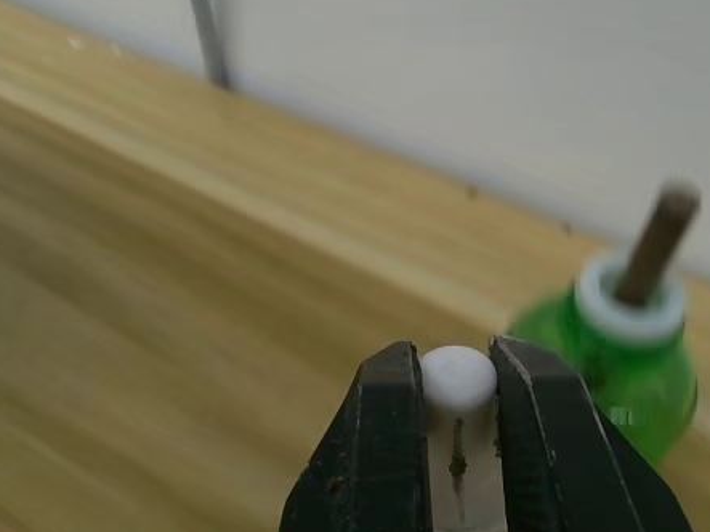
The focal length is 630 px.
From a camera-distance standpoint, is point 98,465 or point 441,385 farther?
point 98,465

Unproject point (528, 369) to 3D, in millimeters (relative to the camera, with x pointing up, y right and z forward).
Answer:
(-14, 23, 82)

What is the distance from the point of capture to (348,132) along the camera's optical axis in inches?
10.41

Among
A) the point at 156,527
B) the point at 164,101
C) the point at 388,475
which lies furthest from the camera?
the point at 164,101

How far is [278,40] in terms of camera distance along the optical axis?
0.256 meters

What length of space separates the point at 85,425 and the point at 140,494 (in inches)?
1.03

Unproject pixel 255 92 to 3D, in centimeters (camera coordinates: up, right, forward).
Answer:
(7.6, -4.3, 28.3)

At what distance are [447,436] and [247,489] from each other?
0.267 feet

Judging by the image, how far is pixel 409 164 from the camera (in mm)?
247

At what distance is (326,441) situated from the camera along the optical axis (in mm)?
76

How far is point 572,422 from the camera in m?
0.070

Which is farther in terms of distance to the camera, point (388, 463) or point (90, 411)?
point (90, 411)

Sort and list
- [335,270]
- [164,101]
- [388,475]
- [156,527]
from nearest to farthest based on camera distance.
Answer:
[388,475], [156,527], [335,270], [164,101]

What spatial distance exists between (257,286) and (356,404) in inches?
5.17

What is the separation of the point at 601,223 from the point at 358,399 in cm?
16.8

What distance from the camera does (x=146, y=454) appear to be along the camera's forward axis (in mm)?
162

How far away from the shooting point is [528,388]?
0.077 meters

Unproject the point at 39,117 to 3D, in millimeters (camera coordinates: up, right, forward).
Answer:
(60, -128, 265)

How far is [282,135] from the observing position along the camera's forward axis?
259 mm

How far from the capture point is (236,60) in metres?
0.279

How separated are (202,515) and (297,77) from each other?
0.178 m
